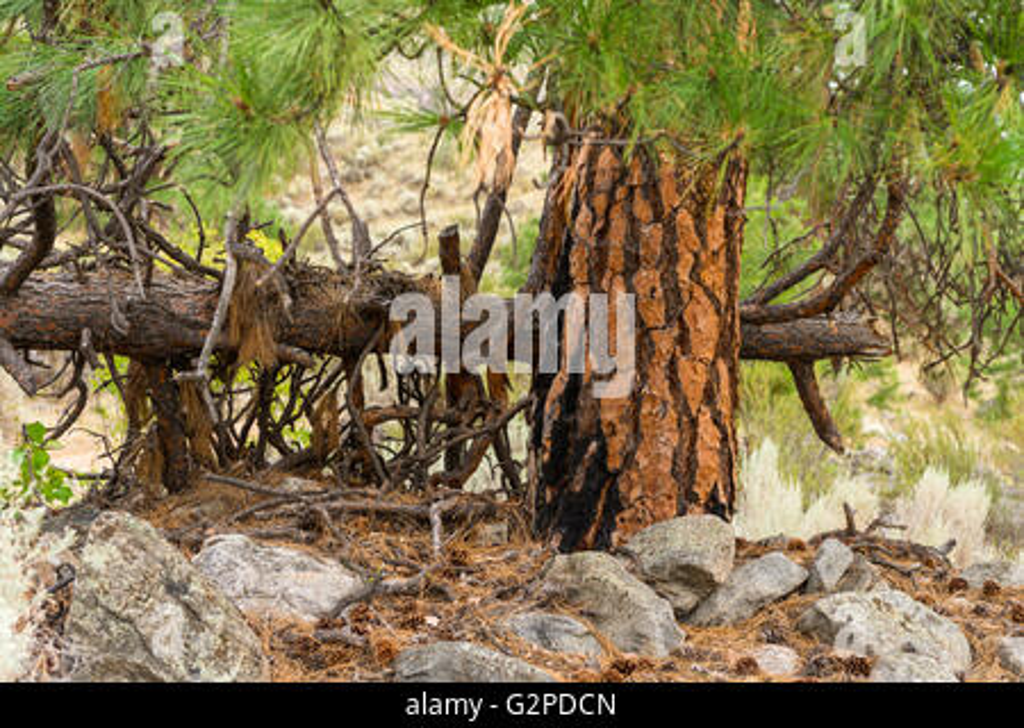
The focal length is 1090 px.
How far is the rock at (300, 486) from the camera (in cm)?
378.6
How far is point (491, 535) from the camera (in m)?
3.617
